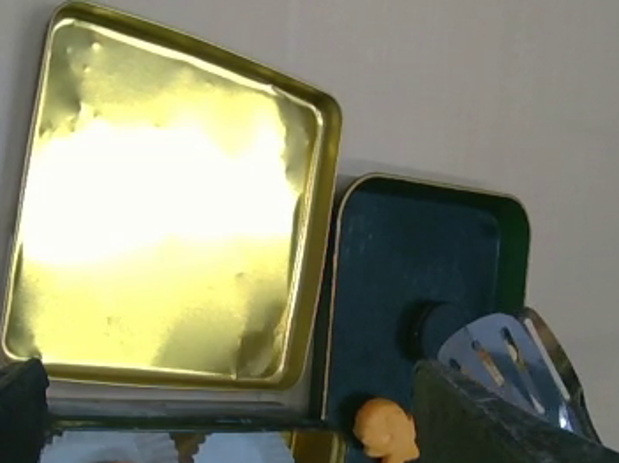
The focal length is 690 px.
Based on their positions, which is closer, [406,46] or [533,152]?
[406,46]

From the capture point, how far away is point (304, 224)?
1.351 feet

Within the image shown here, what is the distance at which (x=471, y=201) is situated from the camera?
0.489m

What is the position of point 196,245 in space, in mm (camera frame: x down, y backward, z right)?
(8, -368, -61)

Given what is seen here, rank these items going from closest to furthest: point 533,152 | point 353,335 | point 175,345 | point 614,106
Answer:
point 175,345
point 353,335
point 533,152
point 614,106

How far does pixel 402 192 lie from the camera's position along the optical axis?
455 millimetres

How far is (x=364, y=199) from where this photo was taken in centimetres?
44.0

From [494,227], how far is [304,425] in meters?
0.234

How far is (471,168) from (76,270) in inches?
11.53

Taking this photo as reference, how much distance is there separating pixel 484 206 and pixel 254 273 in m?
0.195

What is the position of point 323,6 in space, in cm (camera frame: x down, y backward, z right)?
(-13.1, -42.0, 0.7)

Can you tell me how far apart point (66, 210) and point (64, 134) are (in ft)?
0.117

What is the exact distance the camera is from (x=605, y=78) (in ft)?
1.974

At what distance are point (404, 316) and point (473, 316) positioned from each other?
6.9 centimetres

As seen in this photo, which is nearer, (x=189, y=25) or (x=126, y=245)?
(x=126, y=245)

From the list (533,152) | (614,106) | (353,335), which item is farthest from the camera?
(614,106)

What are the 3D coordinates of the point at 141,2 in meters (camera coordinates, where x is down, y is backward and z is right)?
(-0.114, -0.350, -0.084)

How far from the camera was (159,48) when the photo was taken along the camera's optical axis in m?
0.354

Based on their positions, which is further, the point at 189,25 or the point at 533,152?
the point at 533,152

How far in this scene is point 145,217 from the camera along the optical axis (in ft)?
1.149

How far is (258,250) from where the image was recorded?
393 millimetres

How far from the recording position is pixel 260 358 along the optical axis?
39.4cm

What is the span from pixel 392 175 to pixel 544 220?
18.8 centimetres
